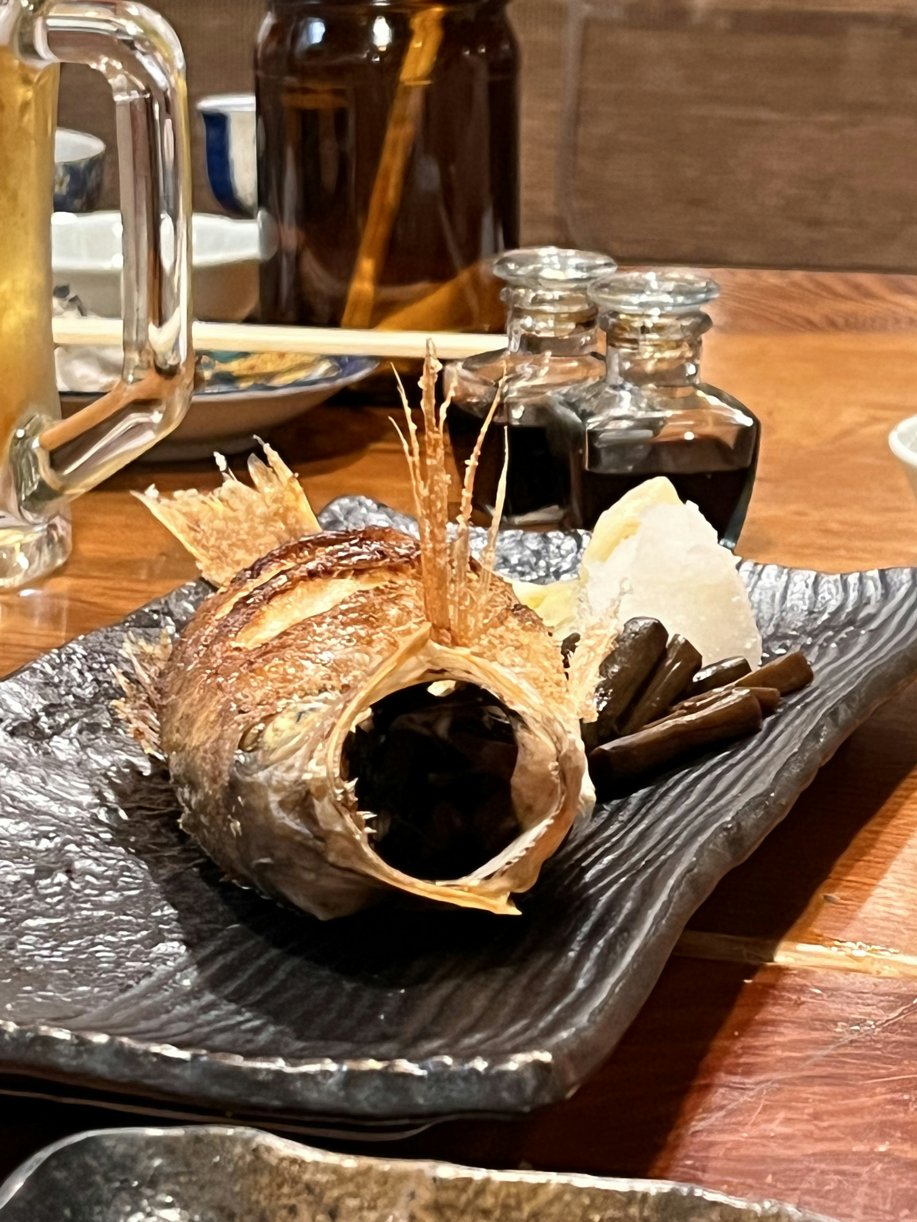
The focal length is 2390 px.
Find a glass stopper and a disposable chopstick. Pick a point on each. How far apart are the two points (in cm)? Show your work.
Glass stopper: pixel (653, 292), depth ≈ 73.4 cm
Disposable chopstick: pixel (291, 337), depth ≈ 81.4 cm
Offset in the image plane ≈ 11.7 cm
Depth offset = 81.4 - 73.4 = 8.0 cm
Total distance = sqrt(offset in the image plane^2 + depth offset^2) = sqrt(11.7^2 + 8.0^2) = 14.2 cm
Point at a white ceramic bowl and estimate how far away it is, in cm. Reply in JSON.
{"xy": [105, 263], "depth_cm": 90.7}
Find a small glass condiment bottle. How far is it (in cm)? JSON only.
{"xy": [532, 385], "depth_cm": 76.4}
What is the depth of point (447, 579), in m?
0.53
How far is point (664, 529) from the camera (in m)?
0.65
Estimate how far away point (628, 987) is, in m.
0.51
